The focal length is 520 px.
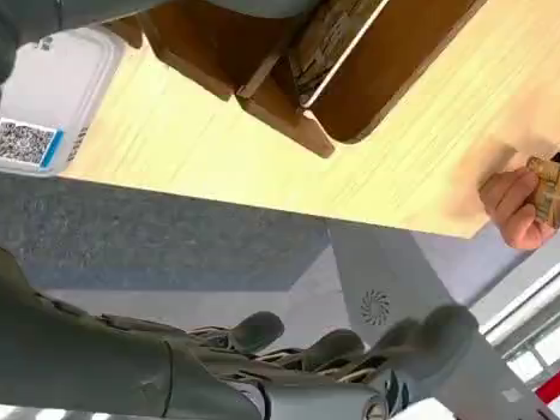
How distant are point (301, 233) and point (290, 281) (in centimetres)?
31.6

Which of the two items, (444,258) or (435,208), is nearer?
(435,208)

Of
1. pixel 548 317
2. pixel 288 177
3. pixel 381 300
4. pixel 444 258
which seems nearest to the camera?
pixel 288 177

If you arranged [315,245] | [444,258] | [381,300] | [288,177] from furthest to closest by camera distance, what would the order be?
[444,258] → [315,245] → [381,300] → [288,177]

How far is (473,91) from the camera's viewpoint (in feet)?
1.275

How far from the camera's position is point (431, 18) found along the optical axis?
0.131m

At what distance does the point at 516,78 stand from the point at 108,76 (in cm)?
31.7

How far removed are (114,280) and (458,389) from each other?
3.498 feet

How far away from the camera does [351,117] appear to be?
0.479 feet

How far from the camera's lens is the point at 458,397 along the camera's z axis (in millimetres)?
1104

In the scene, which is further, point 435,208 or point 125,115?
point 435,208

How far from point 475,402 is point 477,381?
0.157 ft

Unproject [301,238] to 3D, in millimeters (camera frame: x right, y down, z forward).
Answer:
(83, 104, 1911)

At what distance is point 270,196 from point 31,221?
114.0cm

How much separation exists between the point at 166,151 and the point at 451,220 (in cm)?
34.0

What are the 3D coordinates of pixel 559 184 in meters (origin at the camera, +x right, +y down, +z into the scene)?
(0.260, -0.024, 0.458)

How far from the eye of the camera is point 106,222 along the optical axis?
1447 millimetres

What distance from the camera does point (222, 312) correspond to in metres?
2.076

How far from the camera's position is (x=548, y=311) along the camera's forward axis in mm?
3607

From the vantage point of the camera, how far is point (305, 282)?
2.186m

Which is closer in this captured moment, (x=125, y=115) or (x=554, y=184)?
(x=125, y=115)

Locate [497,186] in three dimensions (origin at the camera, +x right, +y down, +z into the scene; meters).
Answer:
(0.211, -0.023, 0.485)

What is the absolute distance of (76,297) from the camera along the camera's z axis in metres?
1.637
